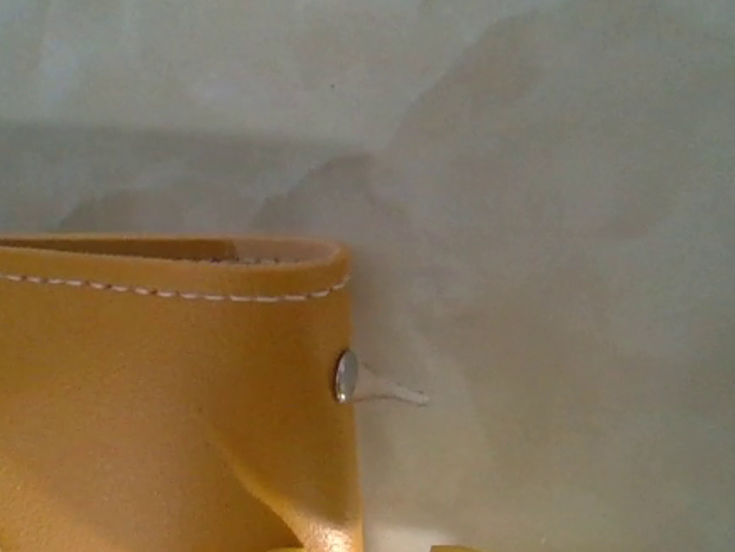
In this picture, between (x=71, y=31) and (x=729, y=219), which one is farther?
(x=71, y=31)

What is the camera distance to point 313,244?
0.279ft

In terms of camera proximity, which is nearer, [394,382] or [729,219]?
[729,219]

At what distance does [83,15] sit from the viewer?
0.299 feet

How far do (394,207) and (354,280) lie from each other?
0.037ft

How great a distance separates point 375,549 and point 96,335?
0.172 ft

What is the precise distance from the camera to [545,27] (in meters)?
0.071

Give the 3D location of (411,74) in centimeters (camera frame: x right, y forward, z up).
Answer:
(0.5, 7.7, 2.3)

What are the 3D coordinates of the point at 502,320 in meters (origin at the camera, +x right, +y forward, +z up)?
(0.017, 0.082, -0.006)

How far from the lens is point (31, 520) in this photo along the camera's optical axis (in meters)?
0.093

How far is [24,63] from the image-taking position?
97mm

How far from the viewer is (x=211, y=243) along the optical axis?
0.296 ft

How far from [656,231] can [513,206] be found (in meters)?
0.016

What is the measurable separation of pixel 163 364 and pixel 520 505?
5.1 cm

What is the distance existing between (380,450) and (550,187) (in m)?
0.044

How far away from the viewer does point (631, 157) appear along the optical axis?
0.071 m

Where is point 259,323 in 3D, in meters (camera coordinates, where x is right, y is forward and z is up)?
(-0.012, 0.076, -0.006)

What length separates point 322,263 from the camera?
7.7cm

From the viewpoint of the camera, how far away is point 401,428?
91 millimetres

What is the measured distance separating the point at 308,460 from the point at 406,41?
0.167 feet
